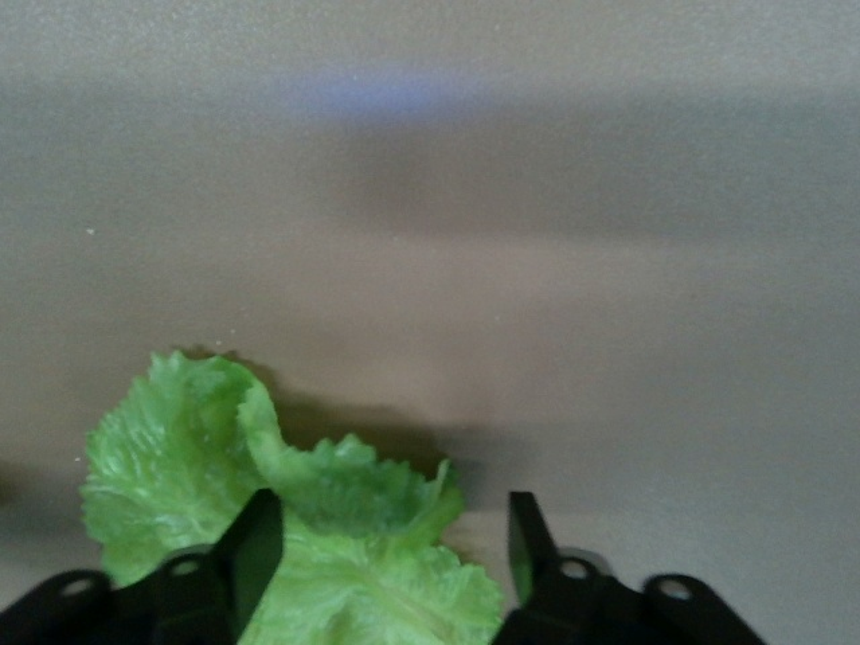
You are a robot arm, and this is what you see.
- is the gripper right of the lettuce
1: No 2: Yes
- 2
